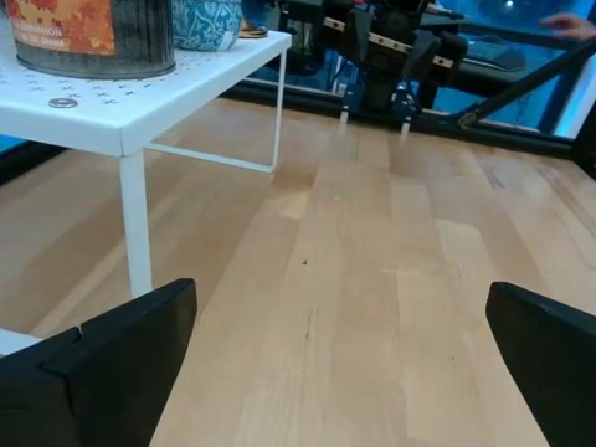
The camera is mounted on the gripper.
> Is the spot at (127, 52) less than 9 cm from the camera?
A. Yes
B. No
B.
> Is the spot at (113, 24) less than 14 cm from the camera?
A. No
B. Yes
A.
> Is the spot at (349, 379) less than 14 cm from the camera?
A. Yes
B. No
B.
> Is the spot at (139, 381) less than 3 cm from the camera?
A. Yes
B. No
B.
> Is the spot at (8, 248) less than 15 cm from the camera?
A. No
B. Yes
A.
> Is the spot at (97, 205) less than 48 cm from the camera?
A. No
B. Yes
B.
